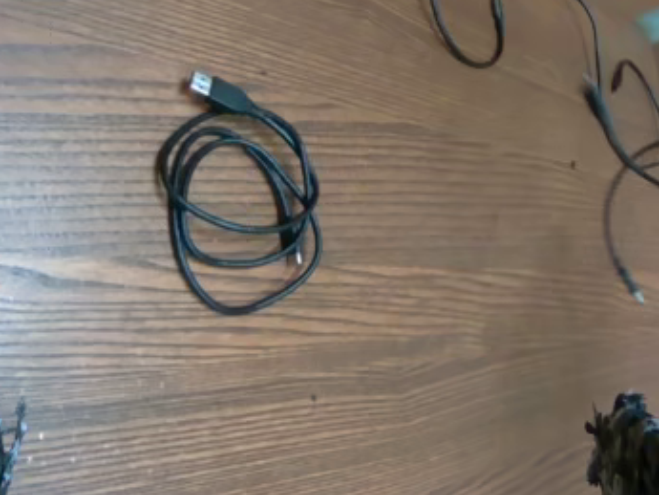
point (396, 423) rearward offset from point (6, 310) (millimetres): 161
point (184, 140) depth (millimetres): 359
depth of point (589, 81) (millimetres): 761
